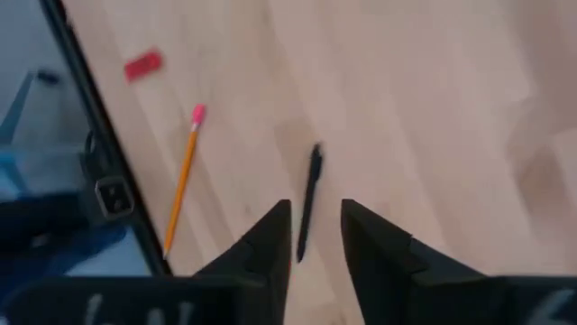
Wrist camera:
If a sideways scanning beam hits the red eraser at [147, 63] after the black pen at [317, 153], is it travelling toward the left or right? Left
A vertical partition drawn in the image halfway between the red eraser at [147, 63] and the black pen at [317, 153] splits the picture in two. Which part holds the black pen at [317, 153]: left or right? Right
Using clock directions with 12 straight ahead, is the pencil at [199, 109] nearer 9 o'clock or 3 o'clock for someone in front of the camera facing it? 3 o'clock
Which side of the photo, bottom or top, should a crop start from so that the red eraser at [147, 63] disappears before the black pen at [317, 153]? Top
